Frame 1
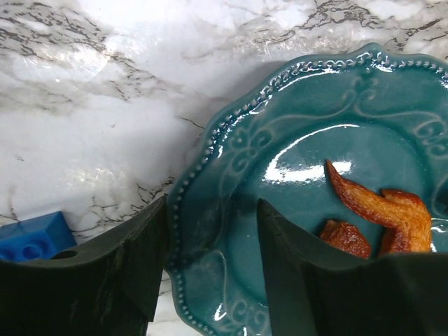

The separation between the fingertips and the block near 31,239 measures 9.0 centimetres.
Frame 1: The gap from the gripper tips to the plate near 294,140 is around 5.5 centimetres.
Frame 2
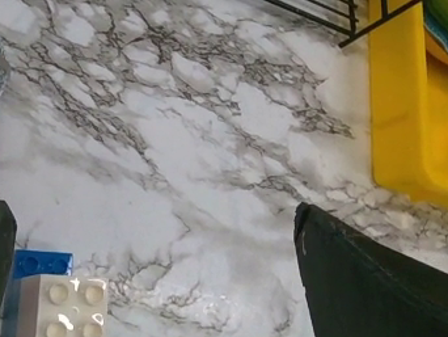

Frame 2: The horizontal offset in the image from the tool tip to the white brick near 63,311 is 3.9 centimetres left.
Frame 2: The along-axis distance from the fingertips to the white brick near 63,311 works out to 0.8 centimetres.
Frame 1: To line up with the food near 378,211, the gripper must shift right.
